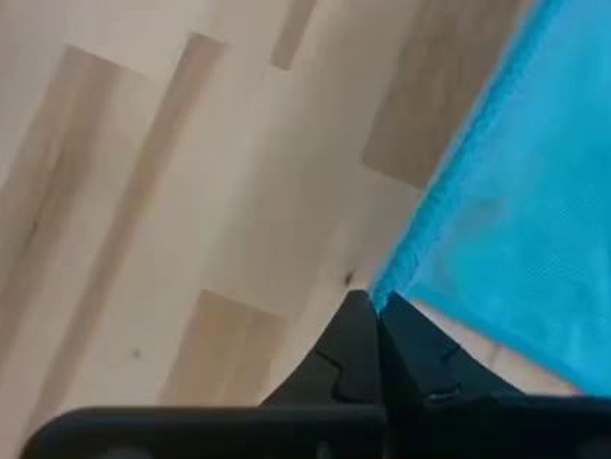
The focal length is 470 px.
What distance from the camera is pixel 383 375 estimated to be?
0.264 feet

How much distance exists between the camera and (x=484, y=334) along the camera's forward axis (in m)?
0.209

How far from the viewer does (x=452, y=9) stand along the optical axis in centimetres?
21.6

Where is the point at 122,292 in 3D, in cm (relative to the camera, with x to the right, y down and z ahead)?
(-7.3, 2.5, 19.0)

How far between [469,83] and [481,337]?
0.116 m

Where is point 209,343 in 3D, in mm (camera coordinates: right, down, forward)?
(-39, 47, 194)

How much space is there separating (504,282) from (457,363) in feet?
0.508

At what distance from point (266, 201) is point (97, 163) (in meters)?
0.069

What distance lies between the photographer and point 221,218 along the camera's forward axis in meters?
0.197

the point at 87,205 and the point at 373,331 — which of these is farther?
the point at 87,205

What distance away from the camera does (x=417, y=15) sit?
21.4cm

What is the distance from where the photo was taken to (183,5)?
20.0 cm

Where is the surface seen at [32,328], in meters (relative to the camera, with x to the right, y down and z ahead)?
(-0.106, 0.039, 0.185)

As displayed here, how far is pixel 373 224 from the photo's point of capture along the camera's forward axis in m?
0.206

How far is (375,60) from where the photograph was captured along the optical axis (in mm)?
210

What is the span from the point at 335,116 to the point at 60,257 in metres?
0.127

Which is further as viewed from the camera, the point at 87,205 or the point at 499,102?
the point at 499,102

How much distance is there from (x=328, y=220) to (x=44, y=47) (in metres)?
0.135

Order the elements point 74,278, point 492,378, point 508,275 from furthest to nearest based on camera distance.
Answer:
point 508,275 → point 74,278 → point 492,378

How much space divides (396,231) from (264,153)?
2.63 inches

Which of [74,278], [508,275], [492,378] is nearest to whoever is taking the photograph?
[492,378]

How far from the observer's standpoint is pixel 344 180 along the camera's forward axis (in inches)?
8.08
